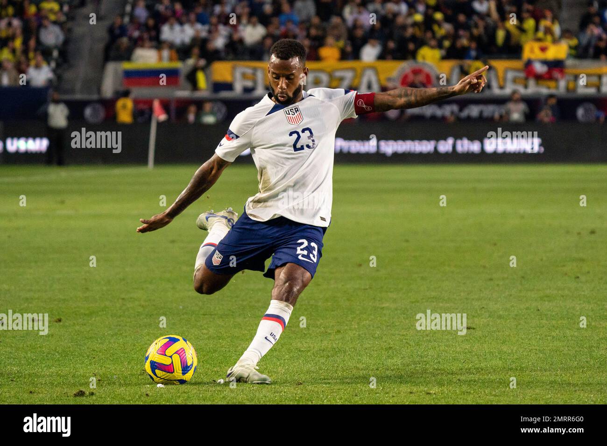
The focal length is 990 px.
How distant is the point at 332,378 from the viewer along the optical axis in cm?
617

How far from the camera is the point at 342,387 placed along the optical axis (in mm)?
5879

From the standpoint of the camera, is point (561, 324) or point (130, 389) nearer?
point (130, 389)

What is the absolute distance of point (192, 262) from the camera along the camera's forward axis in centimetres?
1185

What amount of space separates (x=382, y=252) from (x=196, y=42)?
2210cm

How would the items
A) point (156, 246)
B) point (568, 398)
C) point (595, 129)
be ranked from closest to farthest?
point (568, 398)
point (156, 246)
point (595, 129)

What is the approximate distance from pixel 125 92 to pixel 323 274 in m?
21.0

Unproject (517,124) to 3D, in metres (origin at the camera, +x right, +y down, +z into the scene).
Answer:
(6.26, -2.88, 28.97)

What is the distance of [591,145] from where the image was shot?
28828 millimetres

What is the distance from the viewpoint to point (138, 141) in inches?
1202

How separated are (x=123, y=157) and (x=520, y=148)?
12.2 m

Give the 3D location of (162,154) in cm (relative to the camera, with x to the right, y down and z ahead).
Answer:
(-432, -211, 3023)

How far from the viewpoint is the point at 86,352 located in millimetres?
7035

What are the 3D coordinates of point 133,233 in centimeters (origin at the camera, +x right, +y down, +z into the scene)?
(-254, 16, 1476)

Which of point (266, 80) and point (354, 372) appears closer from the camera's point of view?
point (354, 372)

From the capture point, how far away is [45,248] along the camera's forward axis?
42.6ft

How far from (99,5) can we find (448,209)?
23968 millimetres

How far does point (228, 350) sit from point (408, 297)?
2.74m

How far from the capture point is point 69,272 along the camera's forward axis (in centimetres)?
1106

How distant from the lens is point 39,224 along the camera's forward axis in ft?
52.2

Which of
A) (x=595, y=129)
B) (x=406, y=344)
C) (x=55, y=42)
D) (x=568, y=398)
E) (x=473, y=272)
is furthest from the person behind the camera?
(x=55, y=42)

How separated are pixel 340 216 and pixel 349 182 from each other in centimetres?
669

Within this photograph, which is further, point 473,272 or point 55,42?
point 55,42
